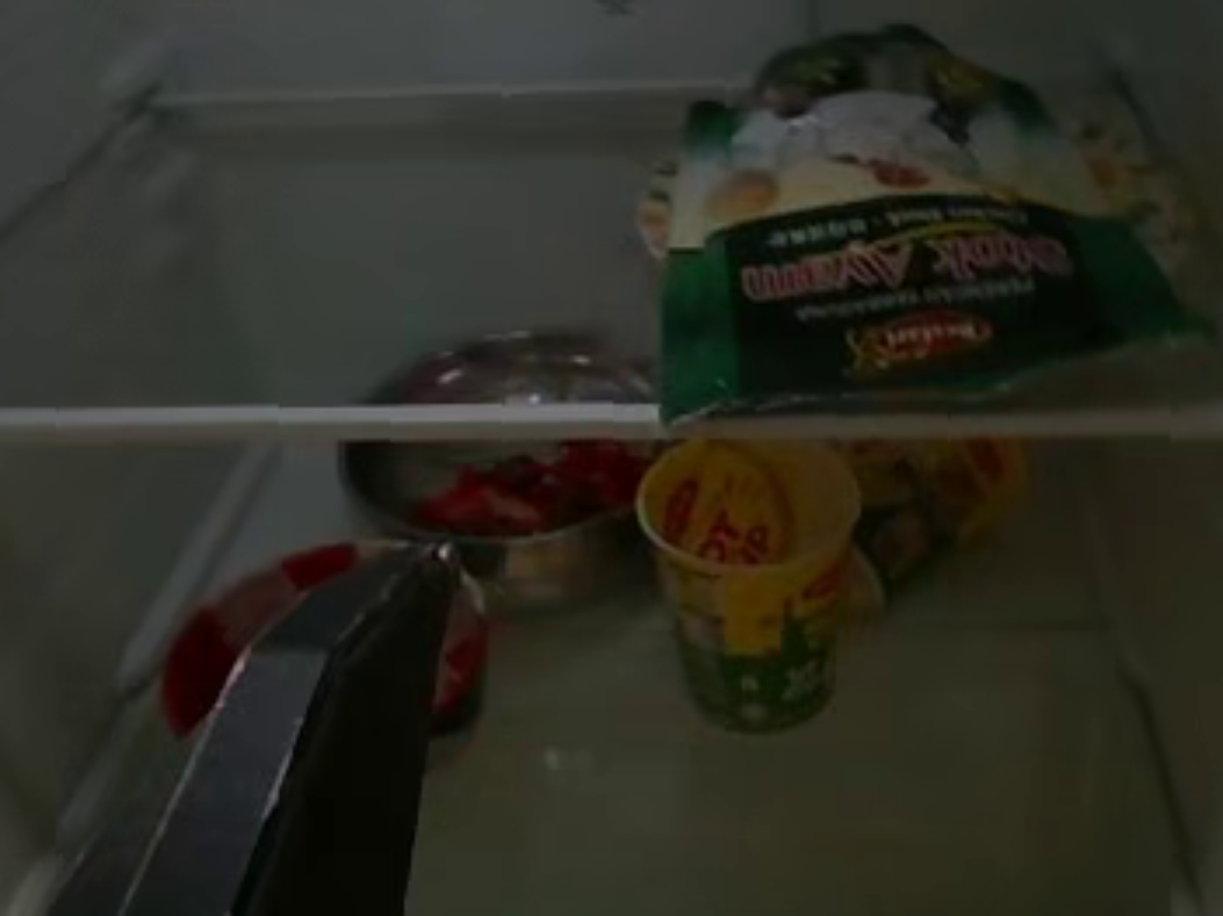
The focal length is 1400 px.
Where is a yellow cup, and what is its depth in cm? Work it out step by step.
Pixel: (750, 524)
Endpoints: (663, 582), (848, 589)
Size in the image = sqrt((848 - 663)**2 + (589 - 582)**2) = 185 px
Actual size ~ 7.1 cm
Depth = focal length * actual size / size in the image = 1400 * 7.1 / 185 = 53.7 cm
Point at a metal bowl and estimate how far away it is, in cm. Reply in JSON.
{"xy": [573, 562], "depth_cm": 60.6}
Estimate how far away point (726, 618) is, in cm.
53.1
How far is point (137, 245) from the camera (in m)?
0.615
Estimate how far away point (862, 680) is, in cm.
59.3
